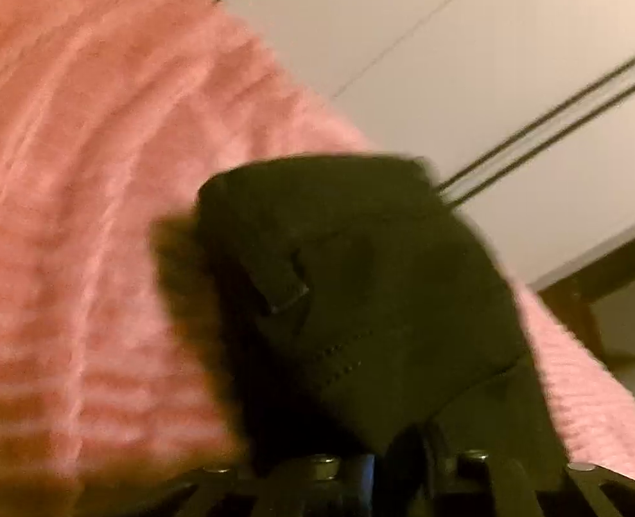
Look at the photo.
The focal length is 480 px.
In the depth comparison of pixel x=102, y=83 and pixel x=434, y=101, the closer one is pixel x=102, y=83.
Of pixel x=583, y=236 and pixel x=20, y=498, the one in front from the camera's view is pixel x=20, y=498.
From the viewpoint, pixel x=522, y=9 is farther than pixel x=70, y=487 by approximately 0.803 m.
